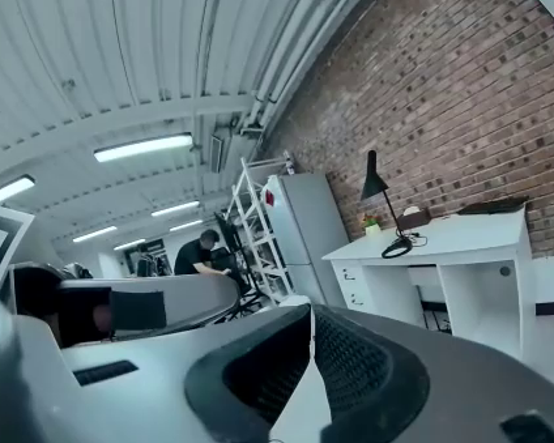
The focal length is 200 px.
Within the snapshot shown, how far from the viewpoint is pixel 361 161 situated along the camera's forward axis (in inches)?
56.87

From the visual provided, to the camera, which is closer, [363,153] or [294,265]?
[363,153]

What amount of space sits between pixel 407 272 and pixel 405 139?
927 millimetres

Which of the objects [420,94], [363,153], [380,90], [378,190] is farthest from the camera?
[363,153]

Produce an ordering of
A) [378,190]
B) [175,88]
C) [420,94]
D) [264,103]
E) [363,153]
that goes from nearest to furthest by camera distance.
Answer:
[378,190]
[420,94]
[363,153]
[175,88]
[264,103]

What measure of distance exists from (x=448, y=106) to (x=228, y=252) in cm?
308.3

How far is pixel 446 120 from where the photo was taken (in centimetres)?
76.7

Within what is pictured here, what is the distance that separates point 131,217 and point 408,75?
5.763 metres

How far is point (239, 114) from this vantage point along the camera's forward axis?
8.431ft

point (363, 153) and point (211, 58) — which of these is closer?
point (363, 153)

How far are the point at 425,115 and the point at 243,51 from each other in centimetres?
176.7

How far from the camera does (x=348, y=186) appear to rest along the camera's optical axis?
1665 mm

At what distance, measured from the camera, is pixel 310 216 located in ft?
5.474

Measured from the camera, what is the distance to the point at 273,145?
2.744 metres

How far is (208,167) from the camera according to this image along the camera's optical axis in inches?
150.27

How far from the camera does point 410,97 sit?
0.903m

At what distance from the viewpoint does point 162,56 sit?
1.357m

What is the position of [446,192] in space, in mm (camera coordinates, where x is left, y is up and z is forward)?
(-1001, 168, 899)

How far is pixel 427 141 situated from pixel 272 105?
1678mm

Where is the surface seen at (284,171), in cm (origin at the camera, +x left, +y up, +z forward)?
(-8.0, 61.8, 240.7)

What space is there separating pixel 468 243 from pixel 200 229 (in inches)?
216.49

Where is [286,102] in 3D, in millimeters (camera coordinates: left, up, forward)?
(-77, 1425, 2140)

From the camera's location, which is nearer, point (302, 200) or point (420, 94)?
point (420, 94)
